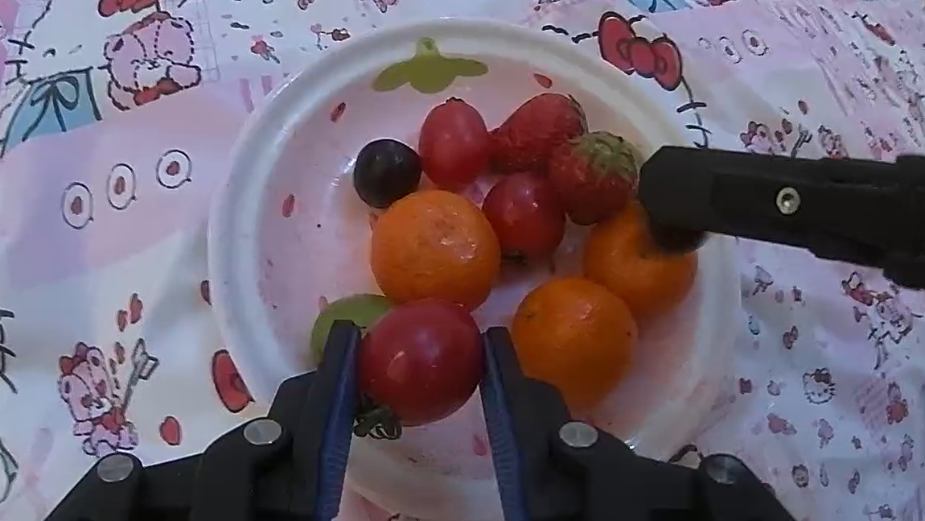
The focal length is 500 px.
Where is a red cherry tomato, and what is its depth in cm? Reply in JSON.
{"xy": [421, 360], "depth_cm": 10.3}
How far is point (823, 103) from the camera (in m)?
0.219
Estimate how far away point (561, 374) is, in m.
0.139
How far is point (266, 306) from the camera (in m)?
0.154
